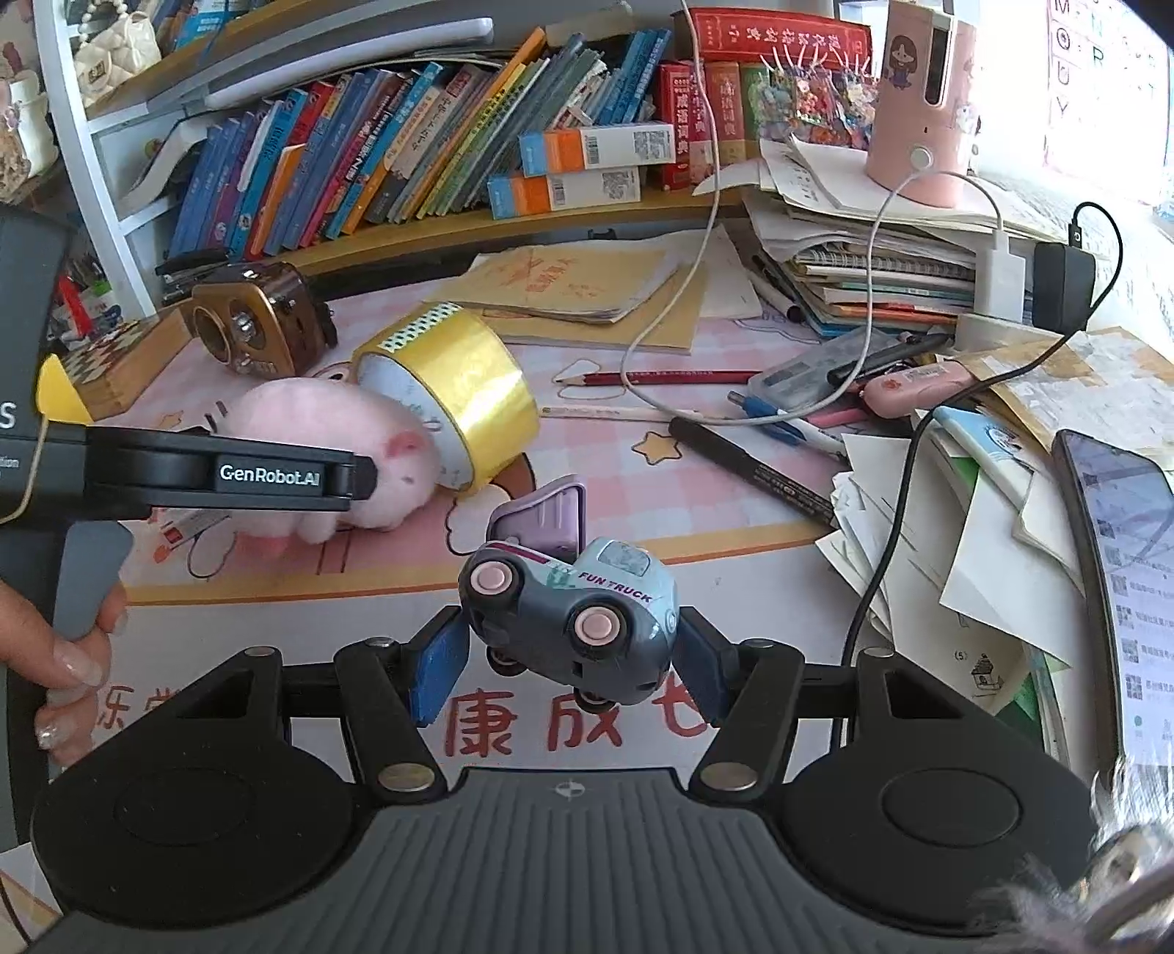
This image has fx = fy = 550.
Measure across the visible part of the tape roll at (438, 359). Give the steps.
True span ≈ 8.2 cm
Edges: (396, 323), (510, 460)
Span in pixels = √((510 - 396)² + (460 - 323)²) = 178 px
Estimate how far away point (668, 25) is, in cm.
45.1
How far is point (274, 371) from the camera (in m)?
0.377
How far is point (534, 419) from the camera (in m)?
0.250
